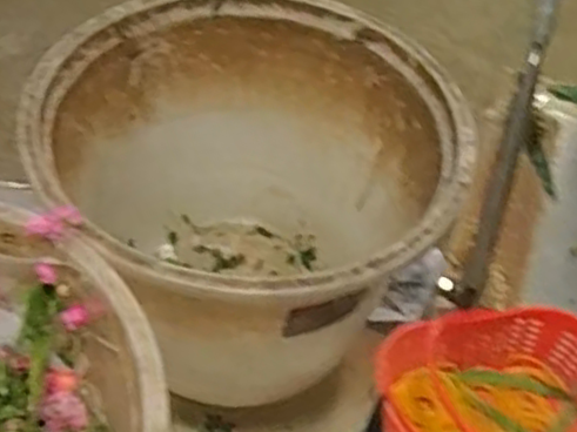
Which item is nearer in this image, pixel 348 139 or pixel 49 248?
pixel 49 248

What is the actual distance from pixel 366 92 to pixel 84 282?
73.6 centimetres

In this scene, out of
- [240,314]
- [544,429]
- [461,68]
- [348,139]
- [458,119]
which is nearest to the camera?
[544,429]

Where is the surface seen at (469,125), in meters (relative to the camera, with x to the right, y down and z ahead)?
(0.310, -0.157, 1.391)

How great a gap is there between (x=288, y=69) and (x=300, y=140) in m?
0.178

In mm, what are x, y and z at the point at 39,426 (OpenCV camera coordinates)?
(-360, 304, 1160)

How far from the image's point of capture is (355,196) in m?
1.778

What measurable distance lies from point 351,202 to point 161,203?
0.446 m

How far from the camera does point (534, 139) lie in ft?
3.155

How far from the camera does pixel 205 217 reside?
1.890 meters

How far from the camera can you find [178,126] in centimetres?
177.3

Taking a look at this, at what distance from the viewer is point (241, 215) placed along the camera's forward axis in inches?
73.64

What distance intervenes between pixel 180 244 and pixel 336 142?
435 millimetres

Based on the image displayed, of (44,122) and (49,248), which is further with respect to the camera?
(44,122)

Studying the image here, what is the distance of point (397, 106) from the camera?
1.552m

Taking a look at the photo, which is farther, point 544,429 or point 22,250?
point 22,250

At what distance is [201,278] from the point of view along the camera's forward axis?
1.107 meters

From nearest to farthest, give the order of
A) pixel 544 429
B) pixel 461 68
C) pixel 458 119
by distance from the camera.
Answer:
pixel 544 429 < pixel 458 119 < pixel 461 68

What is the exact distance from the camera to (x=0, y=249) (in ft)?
3.770

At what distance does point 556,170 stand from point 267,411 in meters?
0.822

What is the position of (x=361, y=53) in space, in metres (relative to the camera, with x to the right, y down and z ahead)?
(0.142, -0.318, 1.560)

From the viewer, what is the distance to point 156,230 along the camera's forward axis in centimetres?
189.8

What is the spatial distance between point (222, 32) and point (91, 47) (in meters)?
0.291
